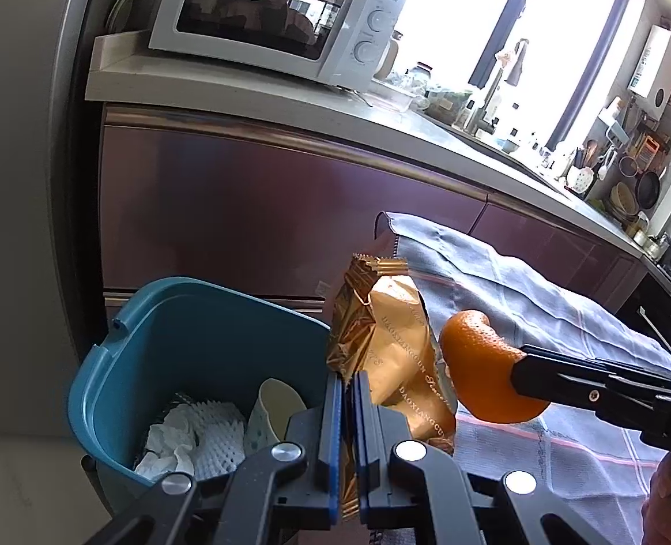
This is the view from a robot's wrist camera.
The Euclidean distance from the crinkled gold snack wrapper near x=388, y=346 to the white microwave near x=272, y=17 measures 24.5 in.
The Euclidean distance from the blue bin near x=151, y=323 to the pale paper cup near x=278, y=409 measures 5.6 in.
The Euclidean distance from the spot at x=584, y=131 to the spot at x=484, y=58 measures 30.8 in.
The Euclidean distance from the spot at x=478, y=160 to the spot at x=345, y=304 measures 23.3 in.
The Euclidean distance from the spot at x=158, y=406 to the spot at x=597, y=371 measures 13.7 in.
